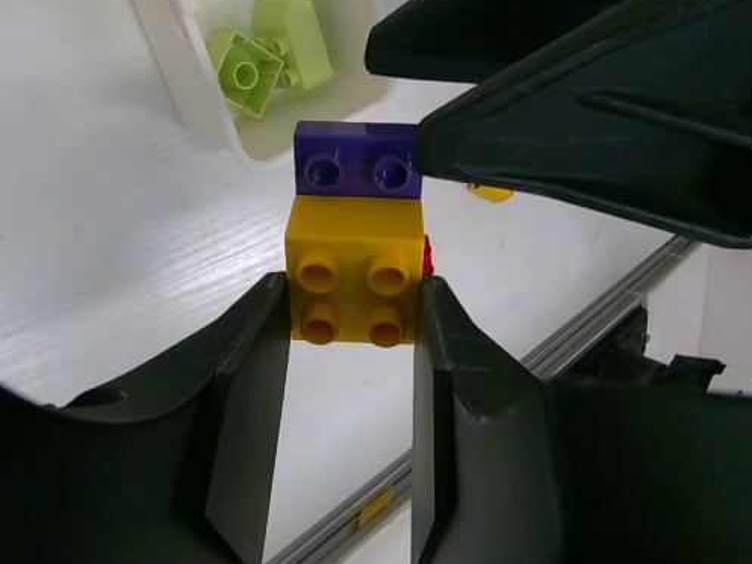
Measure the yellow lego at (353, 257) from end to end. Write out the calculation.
Physical span ≈ 3.5 cm
Endpoints: (350, 340), (356, 197)
Span in pixels = √((356 - 350)² + (340 - 197)²) = 143 px
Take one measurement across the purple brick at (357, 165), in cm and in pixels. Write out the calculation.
Physical span ≈ 1.8 cm
Endpoints: (356, 195), (359, 122)
Span in pixels = √((359 - 356)² + (195 - 122)²) = 73 px
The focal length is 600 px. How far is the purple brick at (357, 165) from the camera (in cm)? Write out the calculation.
Distance = focal length × physical span / span in pixels = 600 × 1.8 / 73 = 14.8 cm
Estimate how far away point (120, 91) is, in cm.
26.9
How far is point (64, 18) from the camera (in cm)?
24.8
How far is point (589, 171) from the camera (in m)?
0.132
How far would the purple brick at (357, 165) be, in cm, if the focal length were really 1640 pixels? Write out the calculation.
Distance = focal length × physical span / span in pixels = 1640 × 1.8 / 73 = 40.4 cm
